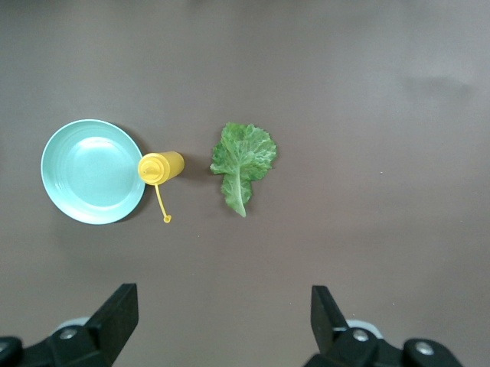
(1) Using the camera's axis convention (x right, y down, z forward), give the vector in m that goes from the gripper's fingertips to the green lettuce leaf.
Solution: 0.005, -0.116, 0.387
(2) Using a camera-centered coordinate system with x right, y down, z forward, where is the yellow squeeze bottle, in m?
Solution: -0.128, -0.025, 0.424
